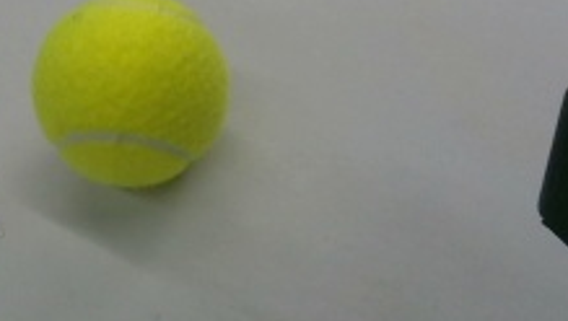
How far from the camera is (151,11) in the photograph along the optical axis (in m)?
0.170

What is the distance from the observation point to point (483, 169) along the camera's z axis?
217mm

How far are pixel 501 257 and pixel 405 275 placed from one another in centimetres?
3.3

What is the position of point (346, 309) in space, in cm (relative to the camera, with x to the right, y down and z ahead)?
(1.8, 4.5, 17.9)

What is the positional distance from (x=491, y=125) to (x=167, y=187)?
5.10 inches

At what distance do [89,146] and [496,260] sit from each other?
0.135 meters

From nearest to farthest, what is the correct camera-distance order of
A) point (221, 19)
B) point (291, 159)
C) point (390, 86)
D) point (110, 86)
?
point (110, 86) < point (291, 159) < point (390, 86) < point (221, 19)

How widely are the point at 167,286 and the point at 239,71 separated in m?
0.106

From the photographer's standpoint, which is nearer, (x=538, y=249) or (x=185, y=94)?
(x=185, y=94)

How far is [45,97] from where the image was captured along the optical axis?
166 mm

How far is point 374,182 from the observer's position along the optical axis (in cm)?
21.2

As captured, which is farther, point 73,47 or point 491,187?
point 491,187

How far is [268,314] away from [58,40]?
0.107 meters

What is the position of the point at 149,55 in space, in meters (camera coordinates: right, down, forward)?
(-0.040, -0.031, 0.163)

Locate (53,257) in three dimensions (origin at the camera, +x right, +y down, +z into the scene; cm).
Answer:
(-7.7, 3.3, 18.4)

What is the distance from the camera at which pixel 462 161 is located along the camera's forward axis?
219 mm

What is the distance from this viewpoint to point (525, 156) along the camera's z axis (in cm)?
22.2

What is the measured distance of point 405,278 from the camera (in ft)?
0.614

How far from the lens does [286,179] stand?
0.210m

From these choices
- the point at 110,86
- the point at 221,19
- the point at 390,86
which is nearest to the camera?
the point at 110,86

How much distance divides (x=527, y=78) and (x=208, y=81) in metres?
0.148

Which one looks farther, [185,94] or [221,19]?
[221,19]

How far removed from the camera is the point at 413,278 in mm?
187
